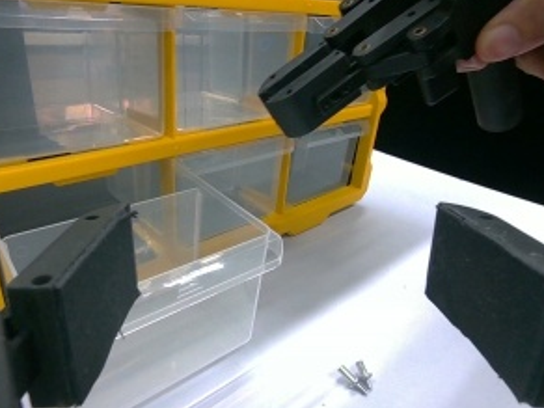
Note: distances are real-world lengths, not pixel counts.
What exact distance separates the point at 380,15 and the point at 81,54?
0.545 ft

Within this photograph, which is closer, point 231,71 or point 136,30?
point 136,30

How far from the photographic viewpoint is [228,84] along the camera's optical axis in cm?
30.1

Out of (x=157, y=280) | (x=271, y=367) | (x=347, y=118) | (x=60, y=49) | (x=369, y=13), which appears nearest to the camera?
(x=157, y=280)

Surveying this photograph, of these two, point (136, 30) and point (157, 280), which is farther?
point (136, 30)

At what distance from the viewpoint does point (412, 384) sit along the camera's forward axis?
0.867ft

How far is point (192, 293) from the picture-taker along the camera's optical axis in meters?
0.180

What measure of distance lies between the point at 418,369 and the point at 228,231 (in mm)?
159

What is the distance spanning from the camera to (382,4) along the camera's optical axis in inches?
7.47

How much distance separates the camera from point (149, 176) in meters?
0.275

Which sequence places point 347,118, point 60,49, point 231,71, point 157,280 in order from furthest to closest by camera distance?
point 347,118 → point 231,71 → point 60,49 → point 157,280

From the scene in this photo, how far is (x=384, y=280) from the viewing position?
0.363 meters

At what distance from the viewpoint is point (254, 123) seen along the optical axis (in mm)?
321

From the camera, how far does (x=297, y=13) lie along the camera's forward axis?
295 mm

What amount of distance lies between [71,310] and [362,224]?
0.417 metres

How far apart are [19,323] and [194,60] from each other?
246mm

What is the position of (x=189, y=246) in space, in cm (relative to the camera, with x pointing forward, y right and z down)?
(27.1, -5.6, 2.9)

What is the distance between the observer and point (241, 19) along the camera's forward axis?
0.870 ft

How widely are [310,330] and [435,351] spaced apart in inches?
3.49

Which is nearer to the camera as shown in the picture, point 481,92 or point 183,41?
point 481,92

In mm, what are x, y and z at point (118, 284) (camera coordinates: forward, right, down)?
(82, -32, 17)

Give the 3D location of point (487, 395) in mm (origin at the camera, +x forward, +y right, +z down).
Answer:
(264, 136, 122)

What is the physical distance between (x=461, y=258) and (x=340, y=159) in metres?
0.350
